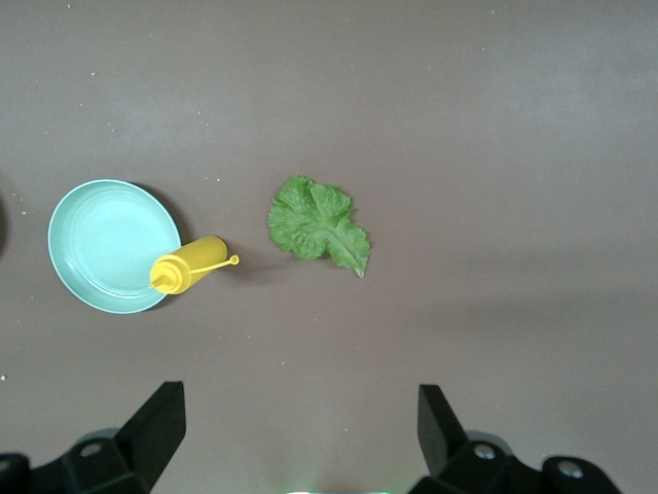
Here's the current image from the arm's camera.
<question>Which way should the wrist shift in the image, right or left, to go from hovering above the green lettuce leaf to hovering above the yellow squeeze bottle at [181, 268]?</question>
<answer>left</answer>
<question>If you stood where the camera is, facing the same way, which way, left or right, would you turn your head to look straight at the yellow squeeze bottle at [181, 268]?</question>
<answer>left</answer>
